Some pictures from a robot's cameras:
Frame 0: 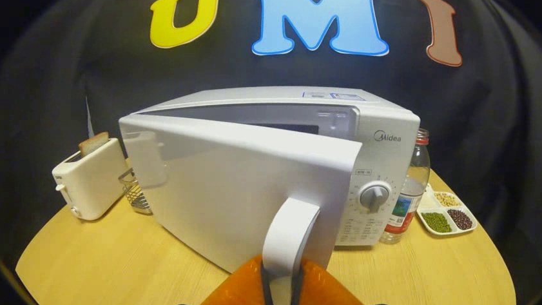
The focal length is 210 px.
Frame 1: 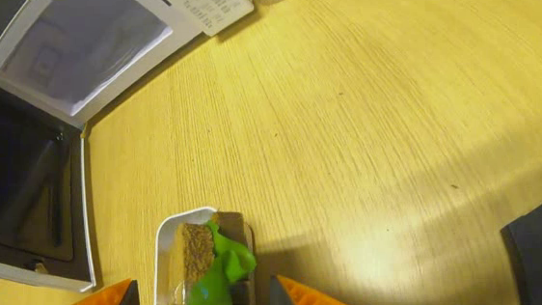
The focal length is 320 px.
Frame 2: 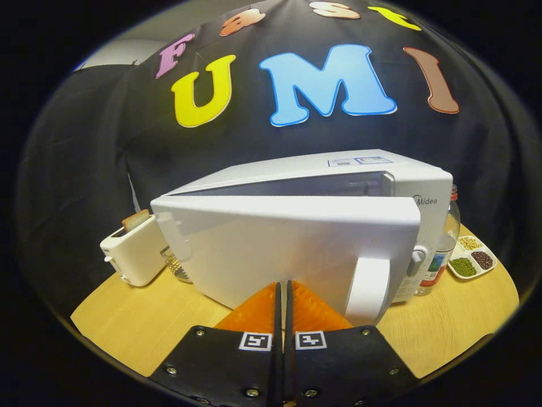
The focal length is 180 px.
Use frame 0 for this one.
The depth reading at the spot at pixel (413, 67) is 42 cm.
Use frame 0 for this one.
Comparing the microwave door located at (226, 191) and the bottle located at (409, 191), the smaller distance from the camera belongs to the microwave door.
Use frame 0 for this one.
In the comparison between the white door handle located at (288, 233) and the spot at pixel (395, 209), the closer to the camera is the white door handle located at (288, 233).
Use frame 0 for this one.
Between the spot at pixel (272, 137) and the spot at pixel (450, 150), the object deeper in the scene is the spot at pixel (450, 150).
